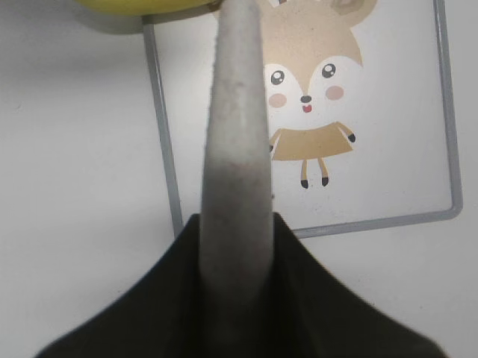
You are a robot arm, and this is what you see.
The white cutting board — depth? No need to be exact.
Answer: It's 28 centimeters away.
